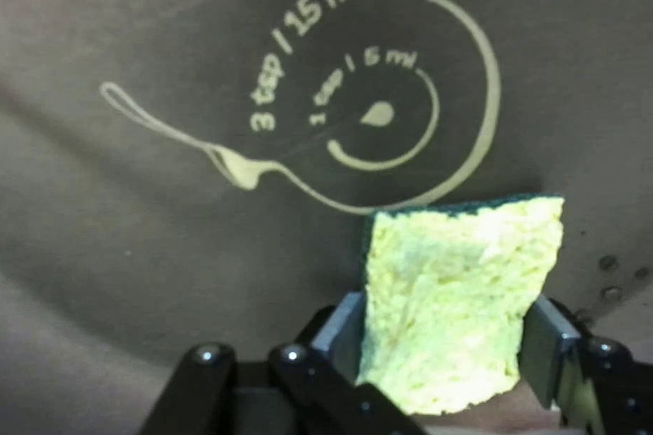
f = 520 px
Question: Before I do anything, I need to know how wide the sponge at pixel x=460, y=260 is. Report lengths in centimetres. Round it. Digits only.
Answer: 5

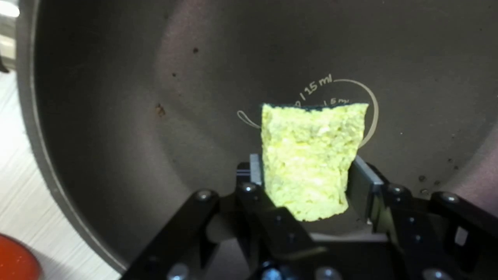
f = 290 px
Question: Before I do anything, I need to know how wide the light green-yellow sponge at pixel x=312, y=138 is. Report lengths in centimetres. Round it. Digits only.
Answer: 5

